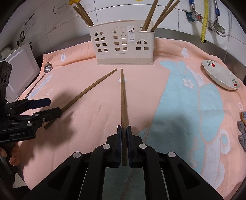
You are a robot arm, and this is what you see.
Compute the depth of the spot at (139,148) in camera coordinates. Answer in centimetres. Around 7.3 cm
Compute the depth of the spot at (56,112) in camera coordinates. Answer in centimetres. Around 12.8 cm
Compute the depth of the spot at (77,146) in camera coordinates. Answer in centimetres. Around 12.4 cm
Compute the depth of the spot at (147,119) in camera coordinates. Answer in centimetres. Around 14.5 cm
